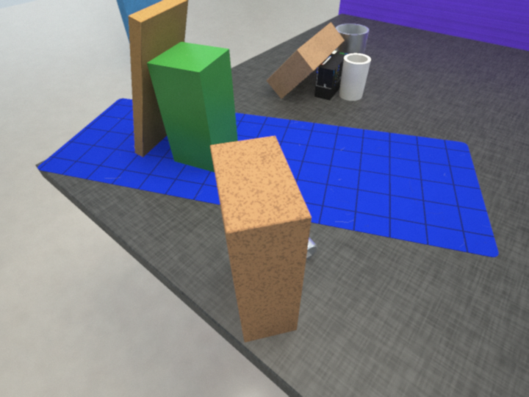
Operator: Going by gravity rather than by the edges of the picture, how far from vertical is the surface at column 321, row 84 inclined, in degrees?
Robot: 0
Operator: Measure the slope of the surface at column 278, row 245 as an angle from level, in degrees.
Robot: 90
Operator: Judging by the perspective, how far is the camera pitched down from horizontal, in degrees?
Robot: 45
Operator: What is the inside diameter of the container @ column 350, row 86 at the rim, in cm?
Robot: 4.0
